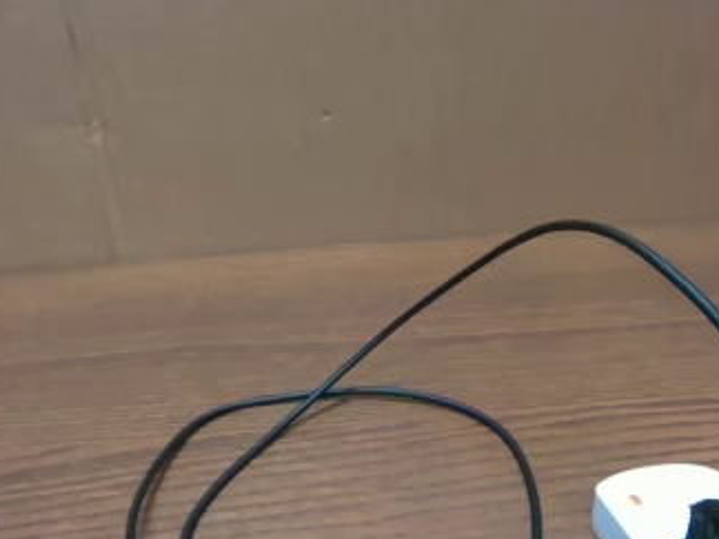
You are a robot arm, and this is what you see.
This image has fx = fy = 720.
Operator: For this image, determine the depth of the spot at (422, 209).
Robot: 24.9 inches
Operator: Is it the case that the spot at (653, 29) is closer to the camera than the spot at (140, 378)? Reply YES or NO.
Robot: NO
Operator: How far back from the lens is the spot at (553, 360)?
Robot: 17.8 inches
